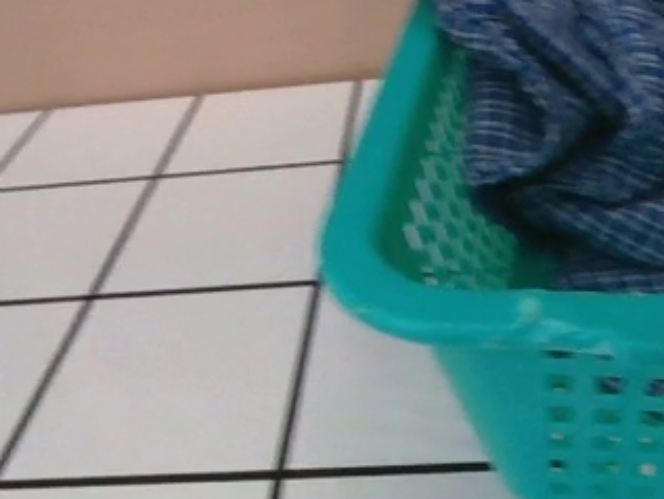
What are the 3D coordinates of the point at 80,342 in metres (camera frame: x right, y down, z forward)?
(-0.100, 0.038, 0.341)

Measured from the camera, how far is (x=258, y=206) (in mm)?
404

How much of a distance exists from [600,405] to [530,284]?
11.4 cm

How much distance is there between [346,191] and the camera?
0.642 feet

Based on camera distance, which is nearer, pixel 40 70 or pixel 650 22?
pixel 650 22

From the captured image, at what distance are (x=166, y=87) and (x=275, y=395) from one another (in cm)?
29.0

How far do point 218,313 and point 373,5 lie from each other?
0.231 m

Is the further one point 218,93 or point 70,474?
point 218,93

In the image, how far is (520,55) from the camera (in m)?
0.256

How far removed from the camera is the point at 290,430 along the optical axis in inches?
11.05

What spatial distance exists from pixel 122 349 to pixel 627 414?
21.2cm

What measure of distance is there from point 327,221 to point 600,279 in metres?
0.134

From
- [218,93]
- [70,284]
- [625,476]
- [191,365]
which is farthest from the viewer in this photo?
[218,93]

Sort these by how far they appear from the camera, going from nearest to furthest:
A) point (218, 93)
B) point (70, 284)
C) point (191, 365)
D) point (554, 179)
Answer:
point (554, 179) → point (191, 365) → point (70, 284) → point (218, 93)

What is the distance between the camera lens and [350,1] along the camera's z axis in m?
0.485

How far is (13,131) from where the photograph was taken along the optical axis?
52.5cm

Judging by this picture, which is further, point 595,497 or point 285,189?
point 285,189

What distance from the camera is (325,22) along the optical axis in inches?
19.44

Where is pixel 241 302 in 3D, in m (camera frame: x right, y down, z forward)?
(-0.036, 0.022, 0.344)

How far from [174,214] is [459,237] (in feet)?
0.672

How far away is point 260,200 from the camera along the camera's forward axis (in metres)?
0.409

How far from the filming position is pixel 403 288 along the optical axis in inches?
6.41

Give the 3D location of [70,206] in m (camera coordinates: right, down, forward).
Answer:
(-0.133, -0.022, 0.435)
